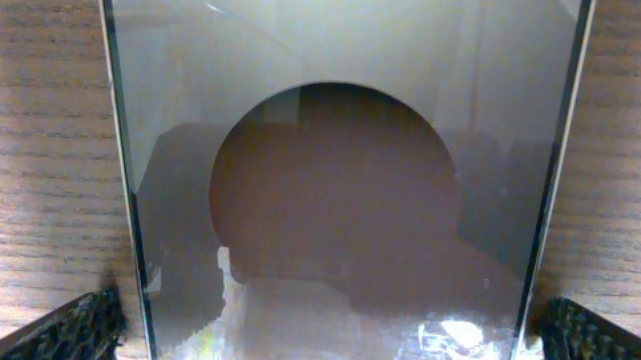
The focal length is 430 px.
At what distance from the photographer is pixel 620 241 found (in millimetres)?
89

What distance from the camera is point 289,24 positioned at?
0.223ft

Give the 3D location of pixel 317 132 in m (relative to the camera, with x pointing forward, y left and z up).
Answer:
(0.073, 0.000, 0.008)

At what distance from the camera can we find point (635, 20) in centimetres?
7.4

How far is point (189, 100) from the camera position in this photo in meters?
0.073

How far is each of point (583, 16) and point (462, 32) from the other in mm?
19

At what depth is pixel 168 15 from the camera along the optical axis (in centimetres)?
6.9

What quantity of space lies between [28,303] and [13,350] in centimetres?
3.4

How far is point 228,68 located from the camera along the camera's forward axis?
71 mm

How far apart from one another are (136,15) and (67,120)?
0.098ft

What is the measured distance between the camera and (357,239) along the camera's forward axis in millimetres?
80

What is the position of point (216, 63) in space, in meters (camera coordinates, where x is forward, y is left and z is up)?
(0.071, 0.017, 0.019)

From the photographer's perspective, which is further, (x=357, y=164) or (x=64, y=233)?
(x=64, y=233)

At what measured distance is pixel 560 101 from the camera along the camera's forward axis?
0.227 feet

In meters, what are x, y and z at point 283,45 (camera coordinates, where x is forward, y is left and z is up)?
(0.069, 0.006, 0.022)

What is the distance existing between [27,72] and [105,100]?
1.5cm

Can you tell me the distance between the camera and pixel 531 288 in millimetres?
82

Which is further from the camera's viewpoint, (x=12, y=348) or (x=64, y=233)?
(x=64, y=233)

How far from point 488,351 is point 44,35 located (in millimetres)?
106

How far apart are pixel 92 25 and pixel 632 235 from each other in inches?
4.54
